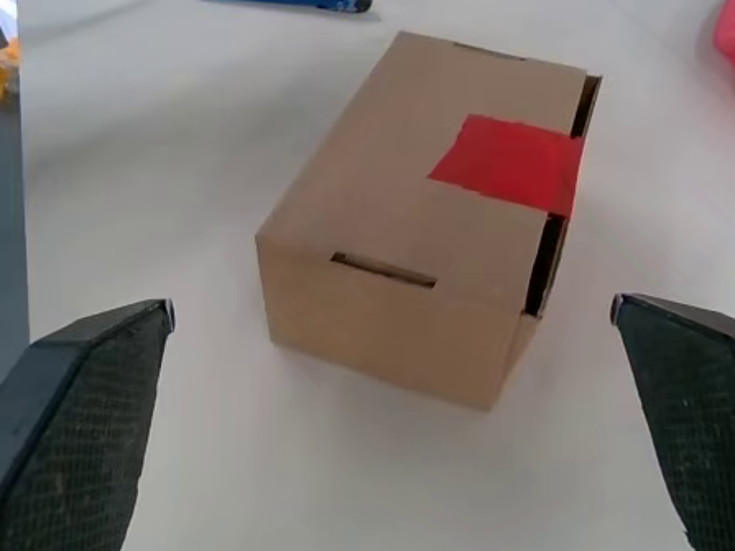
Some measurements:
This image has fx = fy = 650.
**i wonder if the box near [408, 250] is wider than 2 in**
yes

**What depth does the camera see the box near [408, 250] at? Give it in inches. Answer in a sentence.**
Looking through the camera, the box near [408, 250] is about 8.5 in away.

